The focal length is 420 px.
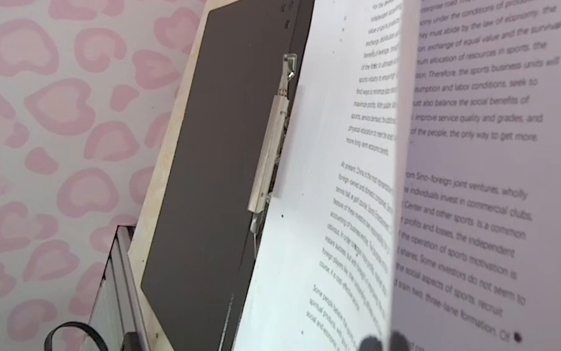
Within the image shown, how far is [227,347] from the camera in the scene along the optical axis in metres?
0.317

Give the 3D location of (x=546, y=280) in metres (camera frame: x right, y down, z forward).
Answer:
(0.085, 0.032, 0.124)

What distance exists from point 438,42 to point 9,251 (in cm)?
66.1

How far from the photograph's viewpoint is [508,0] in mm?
149

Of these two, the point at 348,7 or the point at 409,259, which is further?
the point at 348,7

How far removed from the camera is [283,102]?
0.272 metres

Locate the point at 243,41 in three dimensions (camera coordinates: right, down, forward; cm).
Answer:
(-3.1, -11.8, 40.1)

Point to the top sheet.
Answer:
(408, 69)

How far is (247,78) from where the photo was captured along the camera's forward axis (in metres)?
0.374

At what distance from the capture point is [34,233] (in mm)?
677

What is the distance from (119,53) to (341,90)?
0.474 m

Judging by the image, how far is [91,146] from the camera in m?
0.663

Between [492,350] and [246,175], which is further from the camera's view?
[246,175]

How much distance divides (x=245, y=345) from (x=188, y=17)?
484mm

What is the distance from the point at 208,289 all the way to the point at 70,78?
39.2 cm

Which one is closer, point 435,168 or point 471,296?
point 471,296

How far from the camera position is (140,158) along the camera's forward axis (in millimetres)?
692

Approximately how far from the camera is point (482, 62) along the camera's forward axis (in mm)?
157
